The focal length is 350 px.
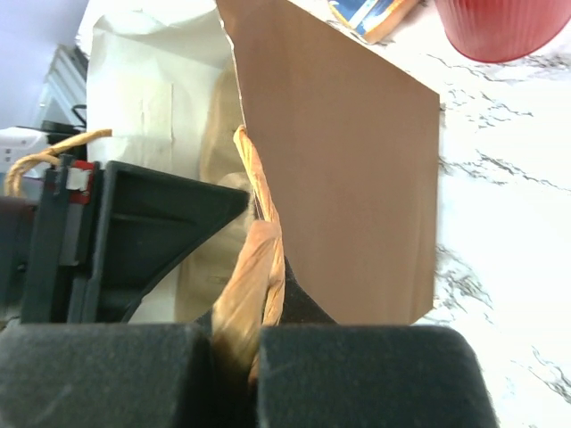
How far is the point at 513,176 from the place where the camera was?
1.050 ft

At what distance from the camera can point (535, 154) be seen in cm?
31.0

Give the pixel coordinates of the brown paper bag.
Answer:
(357, 178)

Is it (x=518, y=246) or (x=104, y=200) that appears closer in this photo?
(x=104, y=200)

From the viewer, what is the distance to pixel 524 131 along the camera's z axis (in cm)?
31.4

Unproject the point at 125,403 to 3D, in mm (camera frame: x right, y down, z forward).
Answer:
(-14, 16, 30)

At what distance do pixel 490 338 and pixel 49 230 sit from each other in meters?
0.371

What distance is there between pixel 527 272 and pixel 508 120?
5.54 inches

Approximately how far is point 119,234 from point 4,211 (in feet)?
0.147

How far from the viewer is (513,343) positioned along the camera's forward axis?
0.328 m

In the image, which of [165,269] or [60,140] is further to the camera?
[60,140]

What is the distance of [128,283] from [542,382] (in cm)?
36.5

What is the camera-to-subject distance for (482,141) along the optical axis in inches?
13.05

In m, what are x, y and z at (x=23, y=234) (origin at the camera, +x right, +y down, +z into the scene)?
(-0.109, 0.008, 0.143)

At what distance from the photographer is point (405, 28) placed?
36.1 centimetres

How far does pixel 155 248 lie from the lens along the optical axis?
0.565 feet

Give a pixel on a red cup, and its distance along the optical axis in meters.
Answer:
[500, 27], 0.253 meters

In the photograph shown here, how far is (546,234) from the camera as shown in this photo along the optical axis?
310mm

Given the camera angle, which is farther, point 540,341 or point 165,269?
point 540,341
